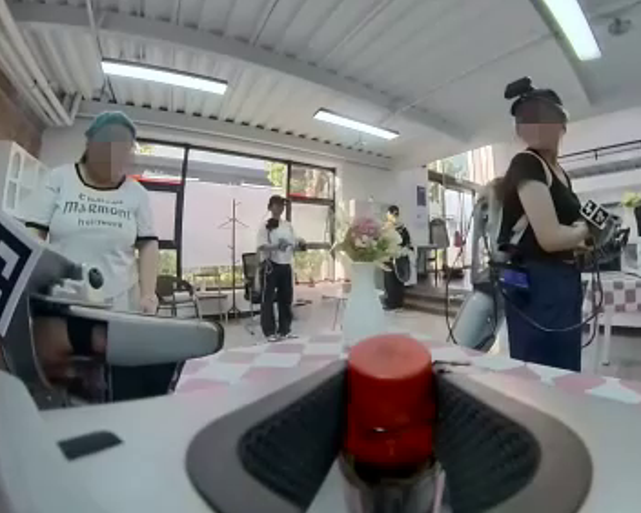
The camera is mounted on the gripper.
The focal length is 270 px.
What is the direct line distance between the point at (481, 313) and the point at (239, 70)? [feet]
Answer: 10.7
What's the depth of the point at (281, 95) in this frame? [feet]
Answer: 10.5
Check whether the point at (206, 188) lies at a greater depth than the point at (481, 313). Return a boolean.
Answer: True
Is the point at (239, 70) farther from the camera than the point at (186, 253), or is it the other way around?
Answer: point at (186, 253)
How far into the scene is the point at (181, 60), counting from the camera? [feet]
Answer: 8.1
What's the z-distance of the point at (532, 144) from the camera? [feet]
Answer: 2.3
If you measured straight from the point at (532, 144) to the point at (206, 188) with a ruler, what would you get? [feet]
Answer: 14.4
What's the spatial distance between the point at (181, 60) and the point at (186, 253)? [feet]
Answer: 8.7
